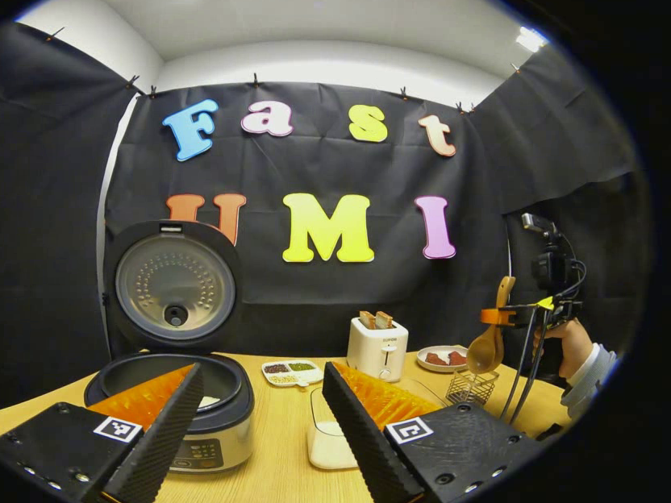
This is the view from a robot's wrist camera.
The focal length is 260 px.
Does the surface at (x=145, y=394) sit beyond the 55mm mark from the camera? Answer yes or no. Yes
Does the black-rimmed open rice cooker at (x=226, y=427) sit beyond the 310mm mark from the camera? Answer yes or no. No
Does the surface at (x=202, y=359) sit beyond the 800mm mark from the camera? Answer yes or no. No
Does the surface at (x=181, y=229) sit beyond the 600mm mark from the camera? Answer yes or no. No
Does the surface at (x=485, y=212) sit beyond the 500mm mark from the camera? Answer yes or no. Yes
